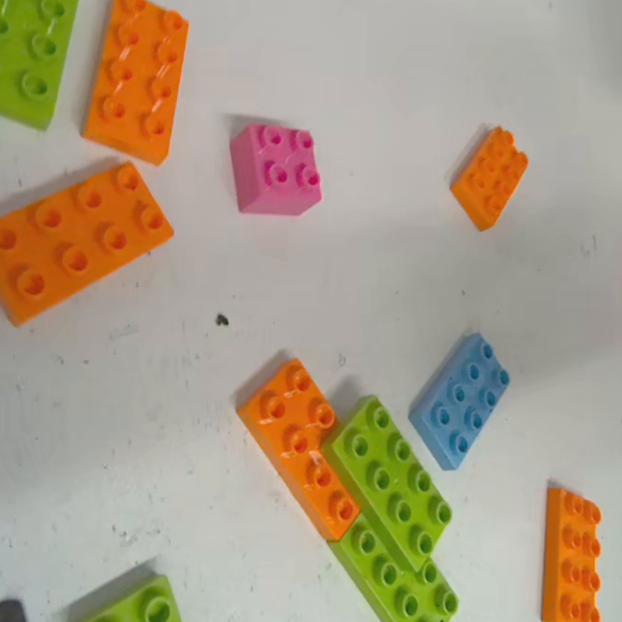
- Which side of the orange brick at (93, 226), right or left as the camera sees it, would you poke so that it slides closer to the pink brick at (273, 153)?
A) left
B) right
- A
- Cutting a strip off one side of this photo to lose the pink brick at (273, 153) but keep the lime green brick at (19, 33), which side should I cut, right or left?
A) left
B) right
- B
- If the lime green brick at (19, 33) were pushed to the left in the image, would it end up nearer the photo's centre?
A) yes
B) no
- B
